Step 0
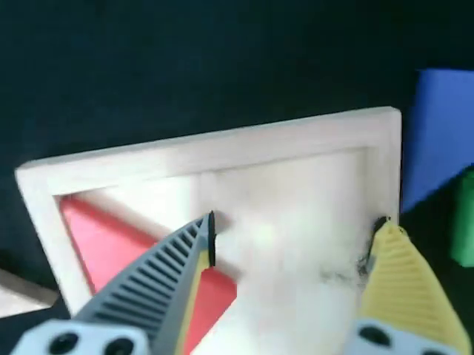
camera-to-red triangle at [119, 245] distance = 115 mm
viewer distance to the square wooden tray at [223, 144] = 105 mm
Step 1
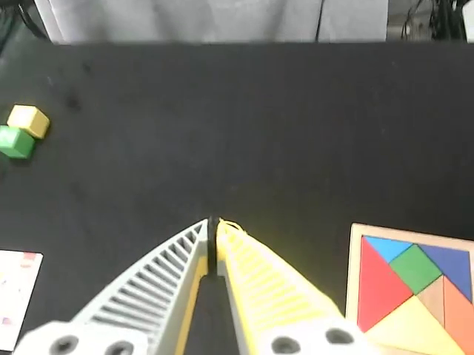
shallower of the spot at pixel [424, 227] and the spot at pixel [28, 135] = the spot at pixel [424, 227]
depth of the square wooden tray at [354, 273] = 341 mm
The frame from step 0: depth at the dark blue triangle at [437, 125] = 104 mm
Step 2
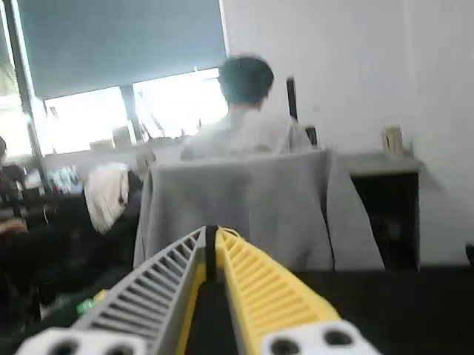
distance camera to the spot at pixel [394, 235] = 1586 mm
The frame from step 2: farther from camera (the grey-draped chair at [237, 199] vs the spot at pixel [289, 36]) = the spot at pixel [289, 36]
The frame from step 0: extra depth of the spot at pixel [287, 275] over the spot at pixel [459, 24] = 32 mm
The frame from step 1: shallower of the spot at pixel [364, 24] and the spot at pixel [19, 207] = the spot at pixel [19, 207]
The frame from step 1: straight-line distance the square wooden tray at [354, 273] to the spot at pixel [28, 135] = 434 mm
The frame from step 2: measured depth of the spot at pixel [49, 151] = 2782 mm
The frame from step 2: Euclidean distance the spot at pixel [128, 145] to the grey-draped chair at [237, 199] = 2172 mm
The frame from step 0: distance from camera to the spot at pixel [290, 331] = 137 mm
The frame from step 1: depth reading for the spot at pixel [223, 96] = 451 mm
